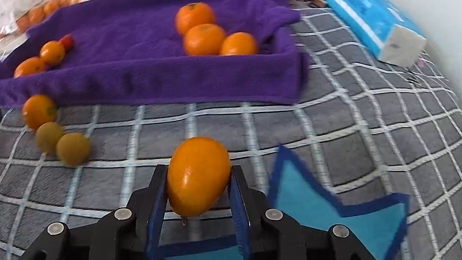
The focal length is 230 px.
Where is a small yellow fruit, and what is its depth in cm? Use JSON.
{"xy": [73, 148], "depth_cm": 13.9}
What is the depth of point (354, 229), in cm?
9.6
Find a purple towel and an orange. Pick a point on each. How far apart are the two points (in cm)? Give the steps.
Purple towel: at (134, 72), depth ~ 16.5 cm
Orange: at (199, 169), depth ~ 10.4 cm
Difference in the image plane ~ 7.6 cm
Depth difference = 16.5 - 10.4 = 6.1 cm
Distance = sqrt(difference in the image plane**2 + depth difference**2) = sqrt(7.6**2 + 6.1**2) = 9.7 cm
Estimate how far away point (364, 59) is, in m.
0.193
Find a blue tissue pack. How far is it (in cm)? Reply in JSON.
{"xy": [372, 29], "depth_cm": 19.5}
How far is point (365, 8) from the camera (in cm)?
20.0
